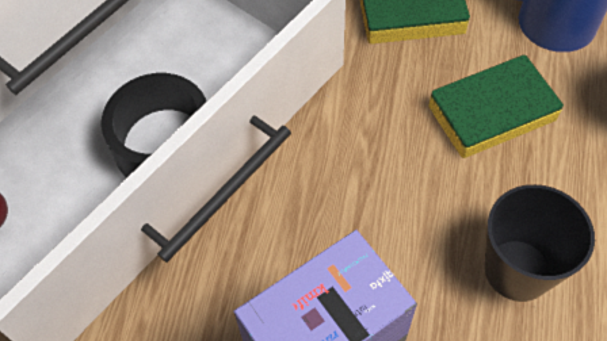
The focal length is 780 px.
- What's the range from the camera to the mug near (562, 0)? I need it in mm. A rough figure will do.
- 715 millimeters
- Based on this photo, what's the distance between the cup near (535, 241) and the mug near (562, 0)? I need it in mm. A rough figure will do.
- 225 millimeters
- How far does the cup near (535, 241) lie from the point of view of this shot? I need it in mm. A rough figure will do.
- 666 millimeters
